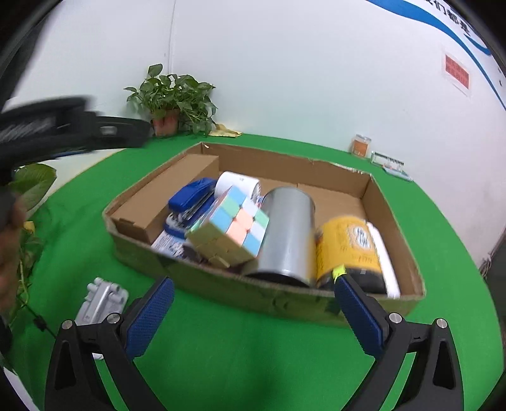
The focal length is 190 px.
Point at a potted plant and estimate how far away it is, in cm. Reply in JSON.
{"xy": [178, 101], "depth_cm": 71.6}
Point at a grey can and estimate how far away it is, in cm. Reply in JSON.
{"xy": [287, 254], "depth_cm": 20.9}
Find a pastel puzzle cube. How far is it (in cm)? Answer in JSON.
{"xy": [229, 236], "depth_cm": 20.0}
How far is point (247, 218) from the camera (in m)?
0.227
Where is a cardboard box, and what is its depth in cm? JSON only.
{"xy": [340, 190], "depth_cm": 47.0}
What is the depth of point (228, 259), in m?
0.219
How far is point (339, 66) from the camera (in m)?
0.638
